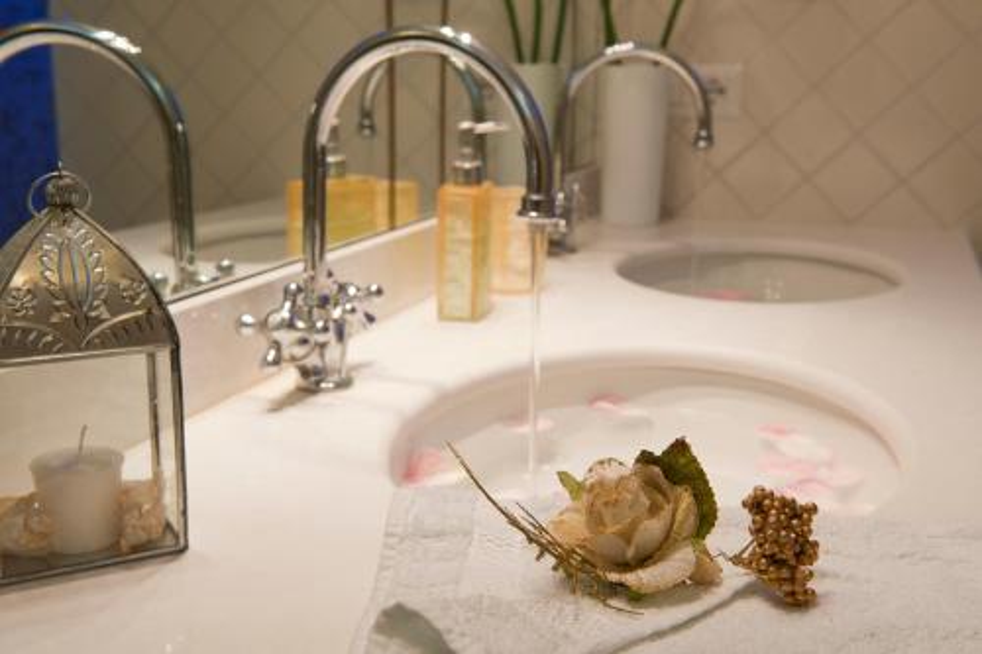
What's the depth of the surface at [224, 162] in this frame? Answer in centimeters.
The depth is 127.3 centimeters.
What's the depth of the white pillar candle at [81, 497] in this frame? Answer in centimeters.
The depth is 94.8 centimeters.
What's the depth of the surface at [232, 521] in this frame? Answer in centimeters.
The depth is 102.2 centimeters.
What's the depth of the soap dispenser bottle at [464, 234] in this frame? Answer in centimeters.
The depth is 144.5 centimeters.
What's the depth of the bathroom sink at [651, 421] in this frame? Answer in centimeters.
The depth is 143.7 centimeters.
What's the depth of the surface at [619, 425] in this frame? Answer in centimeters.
The depth is 143.0 centimeters.
